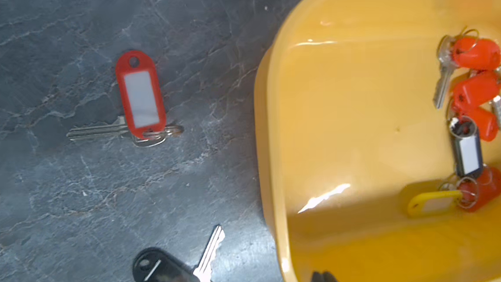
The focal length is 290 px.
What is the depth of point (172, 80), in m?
0.179
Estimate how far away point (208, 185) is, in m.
0.189
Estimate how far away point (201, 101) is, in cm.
18.5
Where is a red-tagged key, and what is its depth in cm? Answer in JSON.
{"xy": [137, 80], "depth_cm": 17.1}
